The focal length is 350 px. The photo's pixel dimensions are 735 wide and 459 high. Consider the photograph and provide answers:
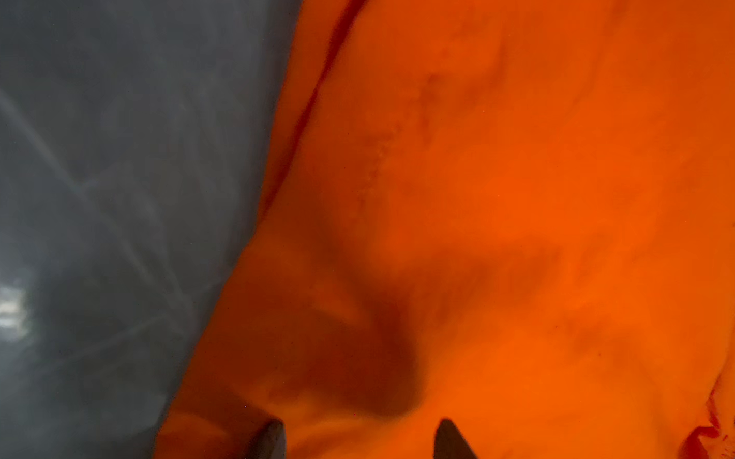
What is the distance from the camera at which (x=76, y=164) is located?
6.1 centimetres

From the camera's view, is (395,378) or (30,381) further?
(395,378)

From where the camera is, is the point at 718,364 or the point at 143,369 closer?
the point at 143,369

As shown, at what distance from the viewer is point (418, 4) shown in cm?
7.5

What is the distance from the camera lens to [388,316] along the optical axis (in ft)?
0.322

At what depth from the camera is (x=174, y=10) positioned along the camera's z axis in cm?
6.3

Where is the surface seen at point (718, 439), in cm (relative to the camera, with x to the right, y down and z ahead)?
(27.6, 15.5, 27.1)

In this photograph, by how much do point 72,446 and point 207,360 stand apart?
0.031 meters

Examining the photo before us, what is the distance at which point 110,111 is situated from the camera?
0.062 metres

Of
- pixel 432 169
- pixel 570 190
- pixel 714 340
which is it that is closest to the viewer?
pixel 432 169

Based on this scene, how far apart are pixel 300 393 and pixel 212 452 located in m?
0.024

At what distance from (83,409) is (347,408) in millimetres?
61

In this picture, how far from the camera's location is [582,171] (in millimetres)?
109

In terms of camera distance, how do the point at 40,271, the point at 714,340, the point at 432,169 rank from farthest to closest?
the point at 714,340
the point at 432,169
the point at 40,271

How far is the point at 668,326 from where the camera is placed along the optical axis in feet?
0.552

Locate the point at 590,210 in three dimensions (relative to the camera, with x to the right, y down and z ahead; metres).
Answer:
(0.074, -0.006, 0.116)

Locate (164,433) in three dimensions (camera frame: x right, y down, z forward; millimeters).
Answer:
(-48, 45, 79)

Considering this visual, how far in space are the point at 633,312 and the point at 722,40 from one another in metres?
0.097

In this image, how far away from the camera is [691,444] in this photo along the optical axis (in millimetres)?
266

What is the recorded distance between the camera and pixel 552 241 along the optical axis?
0.362 feet

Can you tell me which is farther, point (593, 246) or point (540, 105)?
point (593, 246)

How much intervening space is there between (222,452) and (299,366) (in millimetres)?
26
